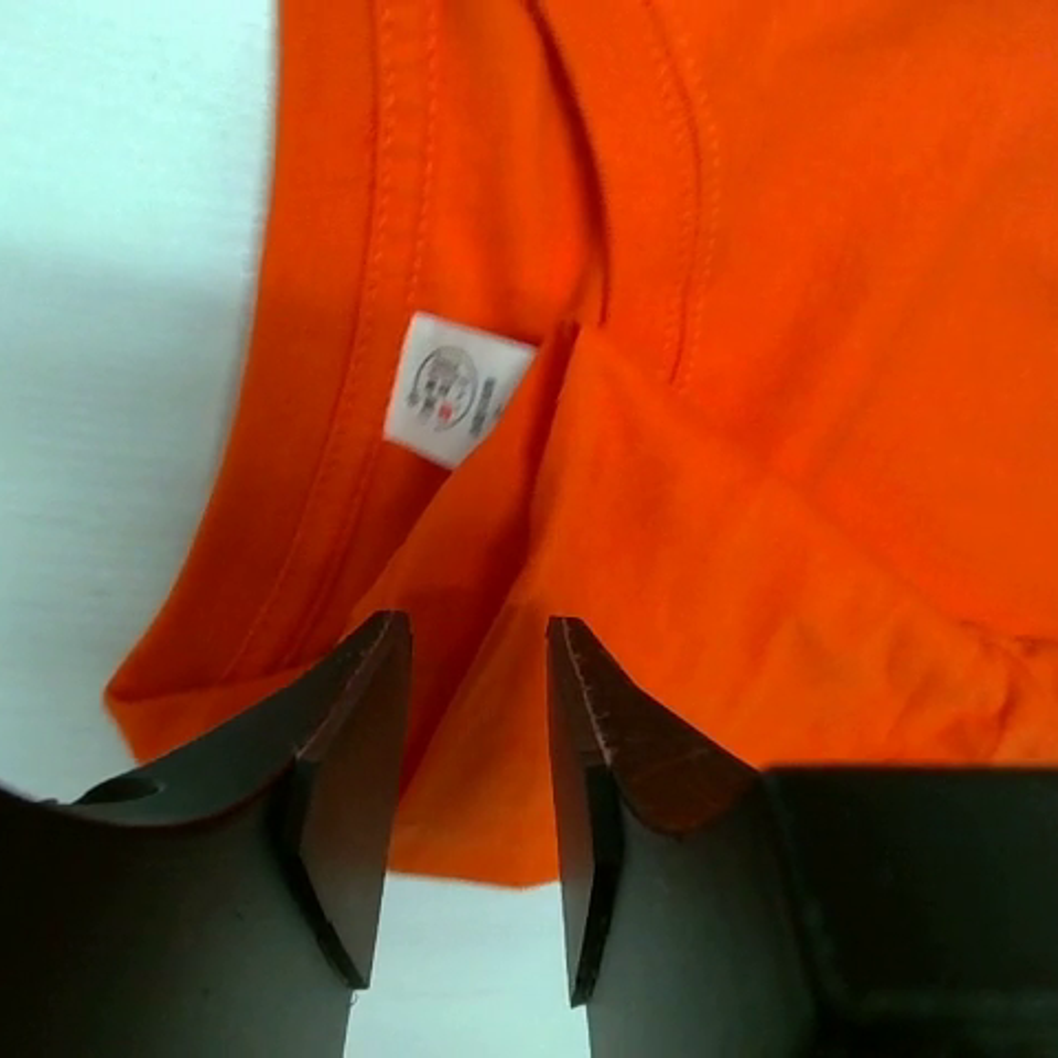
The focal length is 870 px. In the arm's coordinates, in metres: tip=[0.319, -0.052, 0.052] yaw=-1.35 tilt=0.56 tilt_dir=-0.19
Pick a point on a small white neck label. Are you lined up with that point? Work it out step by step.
Small white neck label: pixel (461, 373)
Where the gripper would land: (450, 581)
Gap right in the image ≈ 0.006 m
Gap up in the image ≈ 0.039 m
Image right, in the arm's axes = (cos(yaw), sin(yaw)) = (cos(-1.35), sin(-1.35)) = (0.219, -0.976)
Image up, in the arm's axes = (-sin(yaw), cos(yaw)) = (0.976, 0.219)
Move = gap right × image right + gap up × image up = 0.006 × (0.219, -0.976) + 0.039 × (0.976, 0.219) = (0.039, 0.003) m
Target = tip + move = (0.319, -0.052) + (0.039, 0.003) = (0.358, -0.049) m
Distance to move = √(0.039² + 0.003²) = 0.039 m
Lined up (within 0.02 m)? 0.039 ≥ 0.02, so no
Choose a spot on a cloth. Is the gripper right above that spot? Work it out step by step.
Cloth: pixel (858, 441)
Where the gripper would land: (450, 581)
Gap right in the image ≈ 0.099 m
Gap up in the image ≈ 0.018 m
Image right, in the arm's axes = (cos(yaw), sin(yaw)) = (cos(-1.35), sin(-1.35)) = (0.219, -0.976)
Image up, in the arm's axes = (-sin(yaw), cos(yaw)) = (0.976, 0.219)
Move = gap right × image right + gap up × image up = 0.099 × (0.219, -0.976) + 0.018 × (0.976, 0.219) = (0.039, -0.093) m
Target = tip + move = (0.319, -0.052) + (0.039, -0.093) = (0.358, -0.145) m
Distance to move = √(0.039² + (-0.093)²) = 0.101 m
Lined up (within 0.02 m)? 0.101 ≥ 0.02, so no
